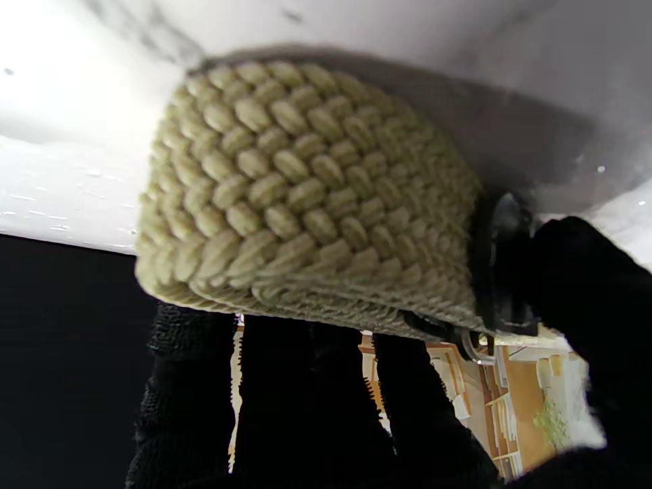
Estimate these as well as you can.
How far away from the viewer does the spot at pixel (439, 246) sit?
a: 6.3 cm b: 9.8 cm
-> a: 6.3 cm
How far away from the viewer does the roll at (306, 190) sit?
a: 10.3 cm b: 5.2 cm c: 39.8 cm d: 20.2 cm
-> b: 5.2 cm
How far does the camera sit from the spot at pixel (111, 363)?
a: 7.9 cm b: 16.6 cm
-> b: 16.6 cm
So how much further back is the spot at pixel (9, 381) than the spot at pixel (608, 185), then?
a: 7.0 cm b: 13.1 cm
-> a: 7.0 cm
In three-dimensional space, how far apart are the spot at pixel (465, 390) and the roll at (306, 190)?
a: 87.8 cm b: 43.9 cm
-> a: 87.8 cm
From where the camera sits, does the spot at pixel (465, 390) lie nearer than the spot at pixel (102, 362)?
a: Yes b: No
-> b: No
